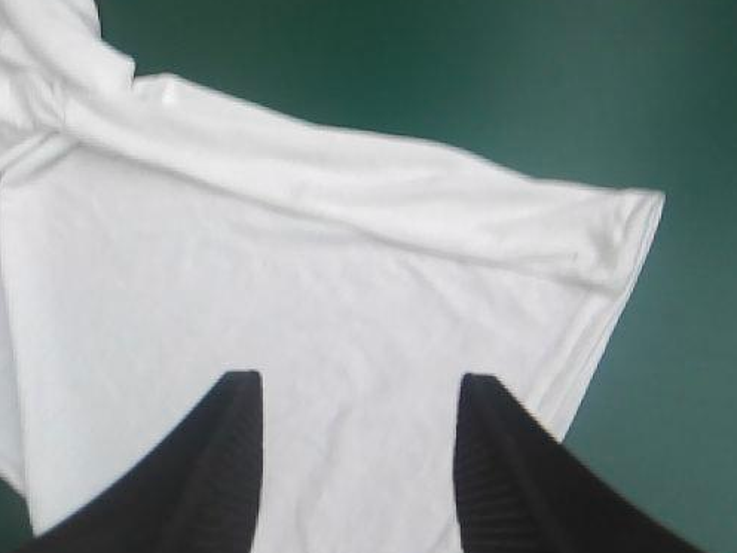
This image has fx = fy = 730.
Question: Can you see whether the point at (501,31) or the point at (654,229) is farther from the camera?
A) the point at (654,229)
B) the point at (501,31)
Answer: B

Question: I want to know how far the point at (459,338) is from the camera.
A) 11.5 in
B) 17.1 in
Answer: B

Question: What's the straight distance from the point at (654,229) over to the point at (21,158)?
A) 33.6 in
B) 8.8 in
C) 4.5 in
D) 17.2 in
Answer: D

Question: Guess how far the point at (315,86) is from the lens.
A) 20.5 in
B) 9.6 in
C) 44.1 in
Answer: A

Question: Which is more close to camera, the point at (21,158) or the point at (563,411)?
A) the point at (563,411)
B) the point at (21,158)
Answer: A

